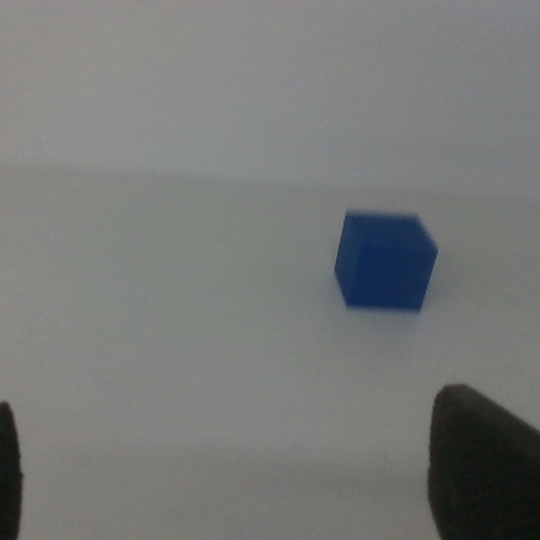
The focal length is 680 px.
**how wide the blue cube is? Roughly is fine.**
7 cm.

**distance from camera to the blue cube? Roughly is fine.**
43 cm.

